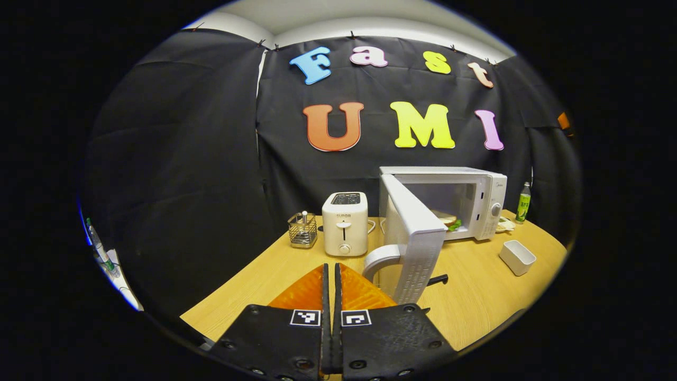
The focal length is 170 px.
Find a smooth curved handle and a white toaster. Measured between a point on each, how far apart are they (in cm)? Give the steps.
Smooth curved handle: pixel (384, 257), depth ≈ 13.5 cm
White toaster: pixel (344, 208), depth ≈ 41.7 cm
Offset in the image plane ≈ 3.1 cm
Depth offset = 41.7 − 13.5 = 28.2 cm
Total distance = √(offset in the image plane² + depth offset²) = √(3.1² + 28.2²) = 28.4 cm
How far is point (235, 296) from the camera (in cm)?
24.6
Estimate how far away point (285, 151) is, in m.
0.791
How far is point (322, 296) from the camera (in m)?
0.090
